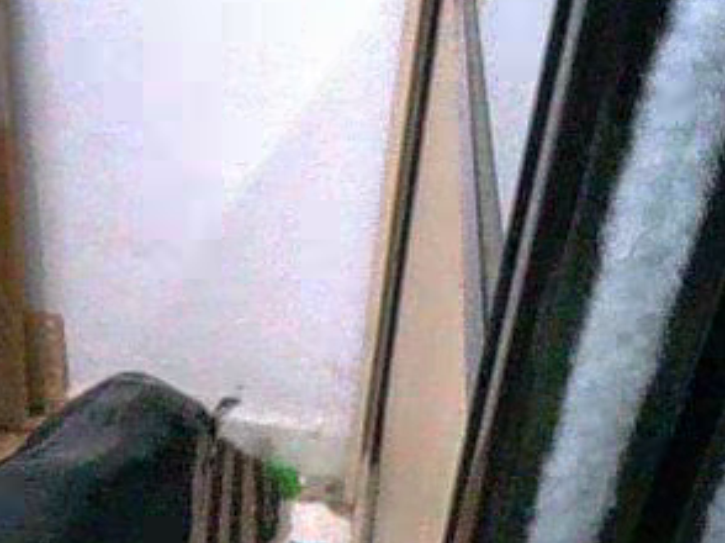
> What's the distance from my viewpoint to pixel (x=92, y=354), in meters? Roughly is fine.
approx. 1.20 meters
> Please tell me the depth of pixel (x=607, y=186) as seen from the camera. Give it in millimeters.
approx. 129 millimeters
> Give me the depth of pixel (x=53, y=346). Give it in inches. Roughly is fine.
approx. 47 inches
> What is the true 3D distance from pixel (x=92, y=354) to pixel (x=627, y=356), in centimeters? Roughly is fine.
approx. 112 centimeters
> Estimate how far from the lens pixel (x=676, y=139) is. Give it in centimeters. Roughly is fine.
approx. 12 centimeters
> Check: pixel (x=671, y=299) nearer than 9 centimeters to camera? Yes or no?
no
